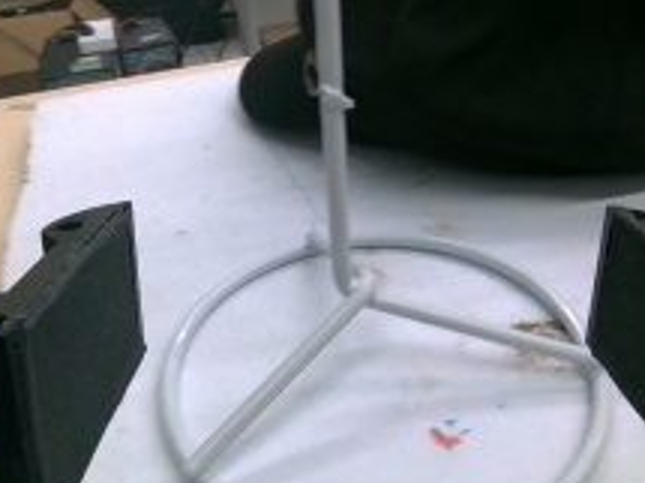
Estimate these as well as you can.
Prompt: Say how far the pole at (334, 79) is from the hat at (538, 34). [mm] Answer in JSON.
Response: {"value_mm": 155}

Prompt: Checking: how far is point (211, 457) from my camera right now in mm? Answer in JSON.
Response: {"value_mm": 181}

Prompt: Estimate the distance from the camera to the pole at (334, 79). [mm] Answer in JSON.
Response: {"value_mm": 166}

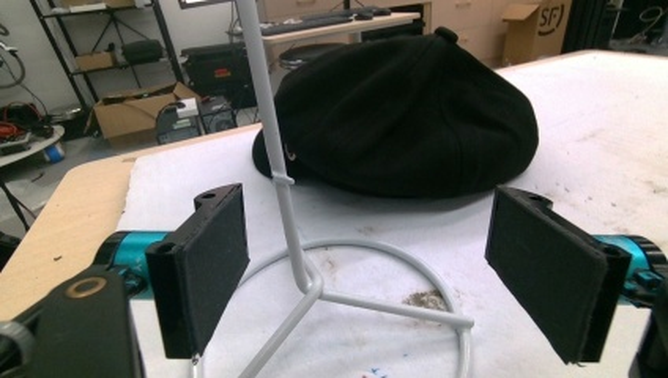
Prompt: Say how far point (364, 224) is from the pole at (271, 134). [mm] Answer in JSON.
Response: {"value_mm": 144}

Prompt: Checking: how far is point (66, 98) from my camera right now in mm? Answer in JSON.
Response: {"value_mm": 2639}

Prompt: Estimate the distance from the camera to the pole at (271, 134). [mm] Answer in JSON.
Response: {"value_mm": 127}

